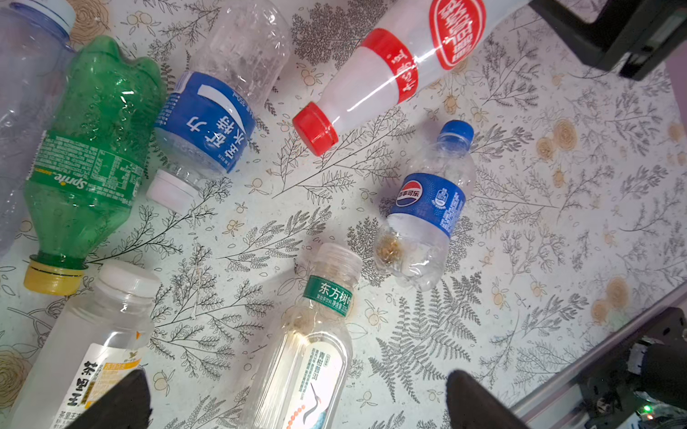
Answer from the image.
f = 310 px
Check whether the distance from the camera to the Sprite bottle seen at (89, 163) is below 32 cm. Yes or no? Yes
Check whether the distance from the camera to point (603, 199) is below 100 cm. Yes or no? Yes
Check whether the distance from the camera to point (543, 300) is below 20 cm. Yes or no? No
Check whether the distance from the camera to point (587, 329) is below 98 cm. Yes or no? Yes
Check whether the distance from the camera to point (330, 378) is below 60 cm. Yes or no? Yes
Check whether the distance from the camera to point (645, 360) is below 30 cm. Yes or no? No
